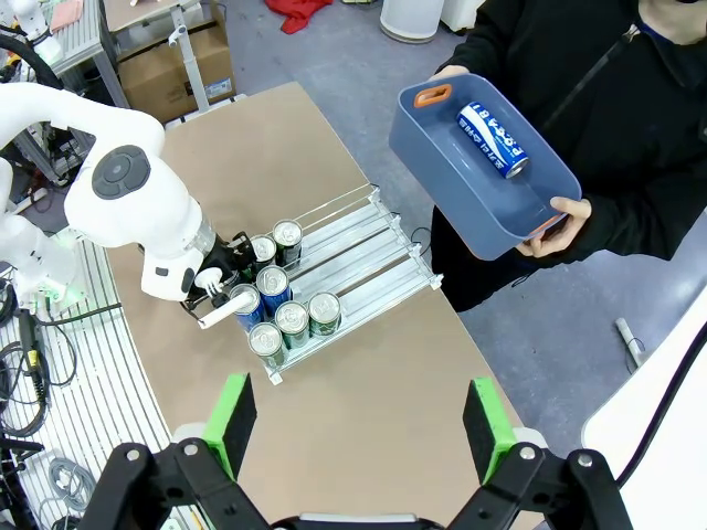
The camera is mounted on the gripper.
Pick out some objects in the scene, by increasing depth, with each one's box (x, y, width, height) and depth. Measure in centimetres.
green beverage can: [249, 322, 36, 48], 58.2 cm
green beverage can: [275, 301, 35, 48], 59.8 cm
blue beverage can: [229, 284, 36, 47], 60.4 cm
blue beverage can: [457, 102, 72, 77], 60.5 cm
green beverage can: [308, 293, 33, 44], 61.1 cm
blue beverage can: [256, 265, 36, 52], 61.6 cm
green beverage can: [251, 235, 26, 38], 64.9 cm
green beverage can: [273, 220, 30, 47], 66.7 cm
white metal rack: [265, 190, 176, 194], 79.3 cm
cardboard box: [118, 15, 117, 108], 165.4 cm
white trash bin: [380, 0, 64, 43], 215.5 cm

